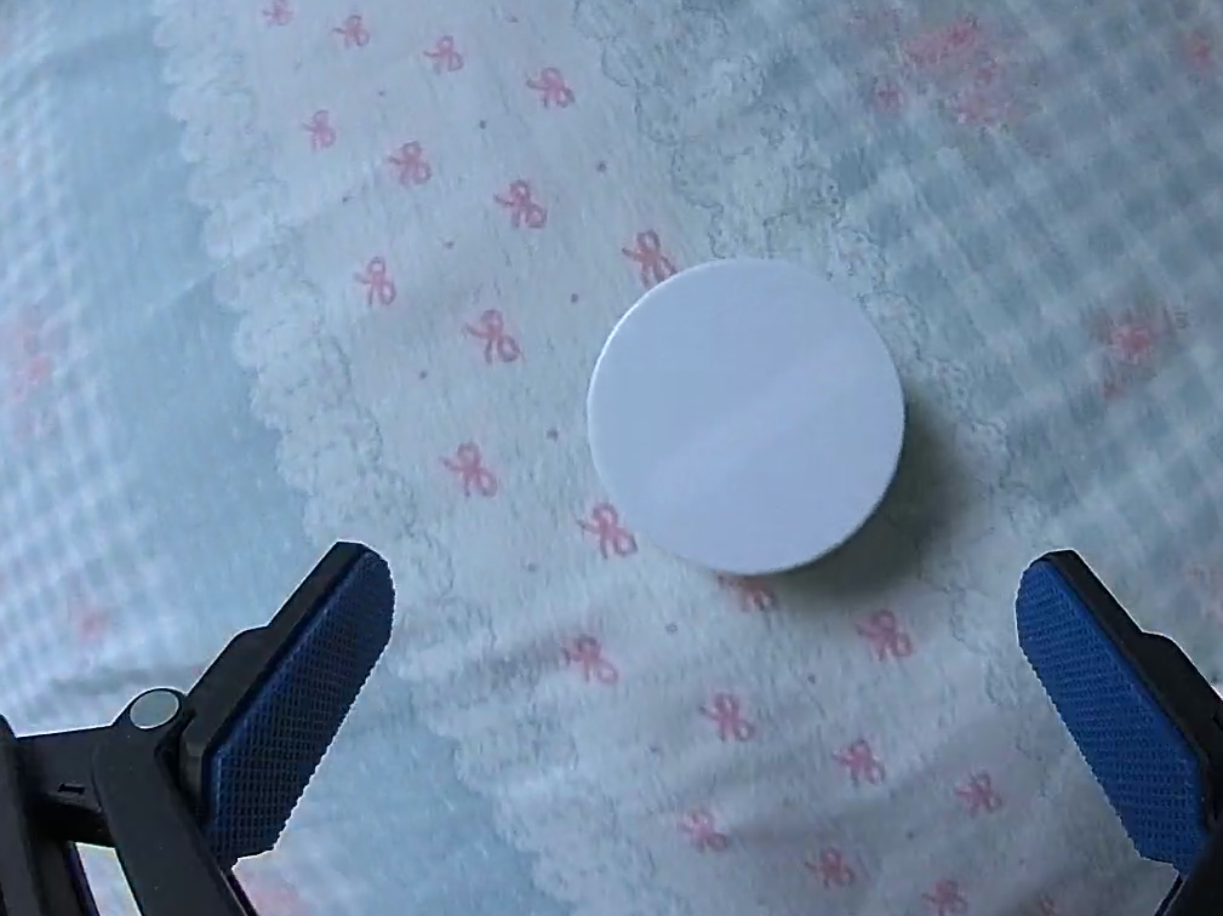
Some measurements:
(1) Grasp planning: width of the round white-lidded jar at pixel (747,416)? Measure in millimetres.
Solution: 64 millimetres
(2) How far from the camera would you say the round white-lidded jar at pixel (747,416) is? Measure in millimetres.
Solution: 146 millimetres
